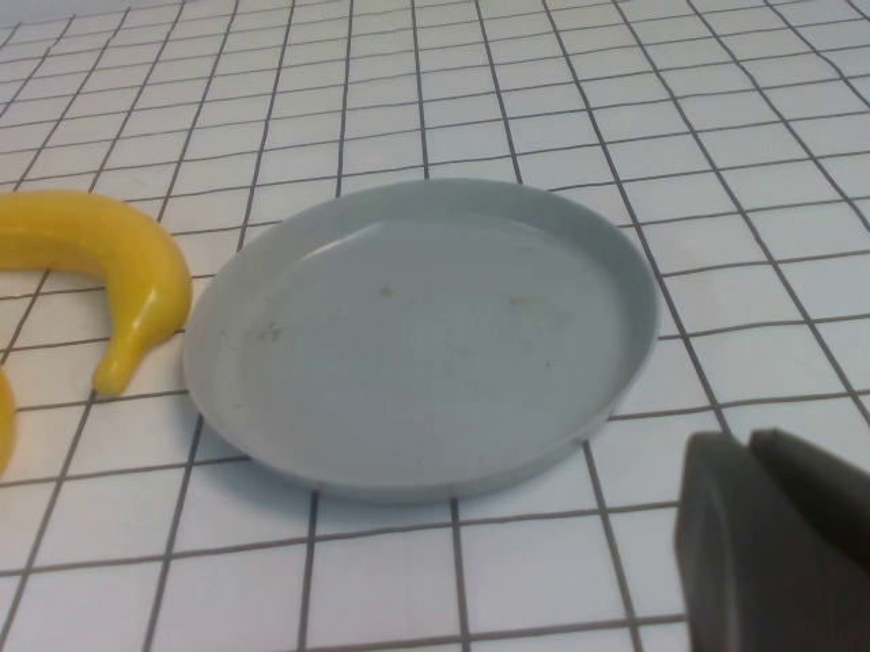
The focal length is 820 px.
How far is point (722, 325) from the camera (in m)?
0.330
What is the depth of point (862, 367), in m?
0.306
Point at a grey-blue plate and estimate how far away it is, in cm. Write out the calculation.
Location: (423, 347)
Edge pixels: (184, 340), (655, 340)
Size in the image = 655 - 184 = 471 px
Physical size ≈ 18.4 cm
Depth = focal length × physical size / size in the image = 820 × 18.4 / 471 = 32.0 cm
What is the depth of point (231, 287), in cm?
36.2
